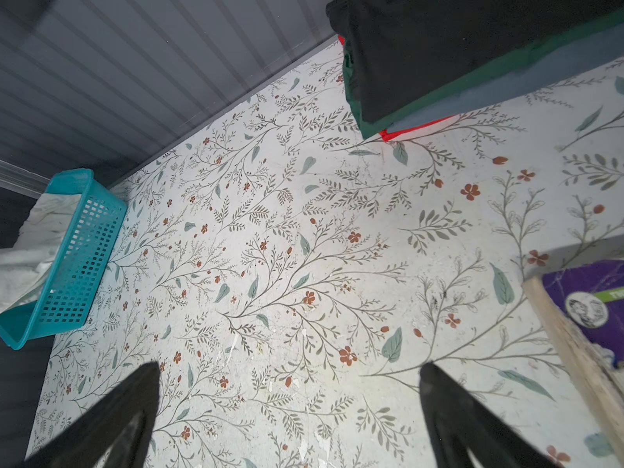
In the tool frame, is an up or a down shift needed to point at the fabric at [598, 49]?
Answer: Up.
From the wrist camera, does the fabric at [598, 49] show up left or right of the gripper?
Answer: Right.
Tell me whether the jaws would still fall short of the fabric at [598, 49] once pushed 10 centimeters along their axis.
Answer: Yes.
